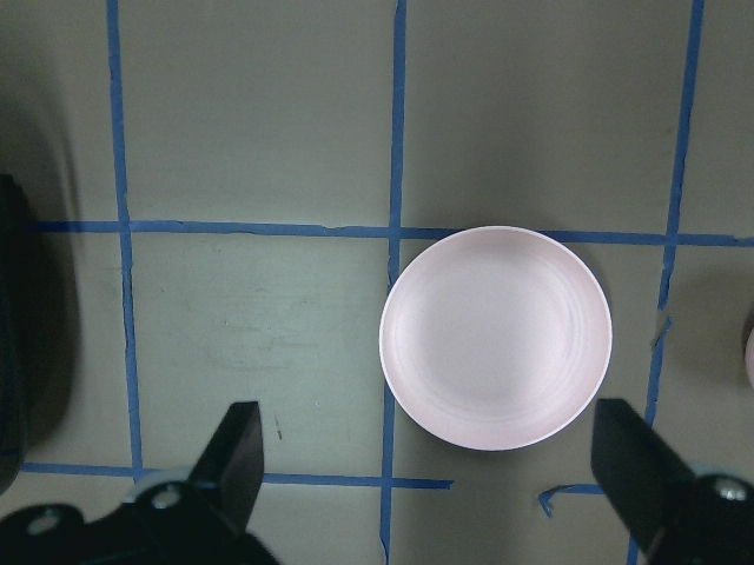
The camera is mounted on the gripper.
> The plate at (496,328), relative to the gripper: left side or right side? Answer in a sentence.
For the plate at (496,328), it's right.
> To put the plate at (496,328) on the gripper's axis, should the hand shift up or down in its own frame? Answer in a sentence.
Go down.
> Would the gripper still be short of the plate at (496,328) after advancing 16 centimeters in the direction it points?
yep
